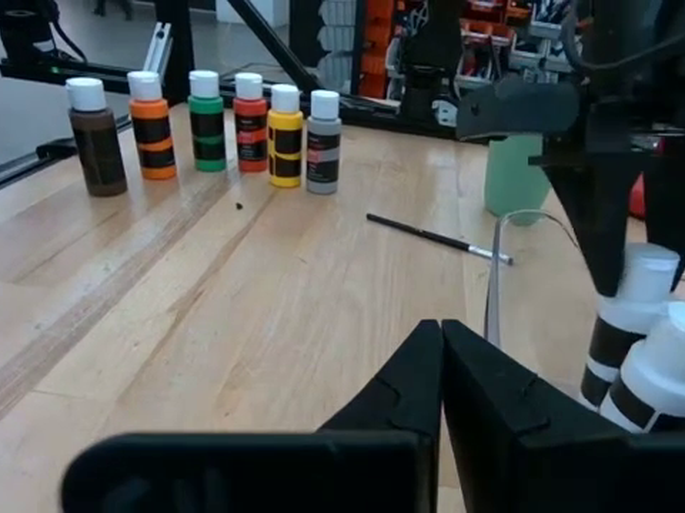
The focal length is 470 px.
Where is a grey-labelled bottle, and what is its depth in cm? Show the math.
Position in the image: (323, 150)
Endpoints: (322, 193), (325, 91)
Apparent size = √((325 − 322)² + (193 − 91)²) = 102 px
Real size ≈ 10.1 cm
Depth = focal length × real size ÷ apparent size = 470 × 10.1 ÷ 102 = 46.5 cm
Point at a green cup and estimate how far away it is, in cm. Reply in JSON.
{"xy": [515, 190], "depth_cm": 46.5}
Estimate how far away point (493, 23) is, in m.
2.062
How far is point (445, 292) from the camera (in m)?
0.365
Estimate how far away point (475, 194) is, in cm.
53.3
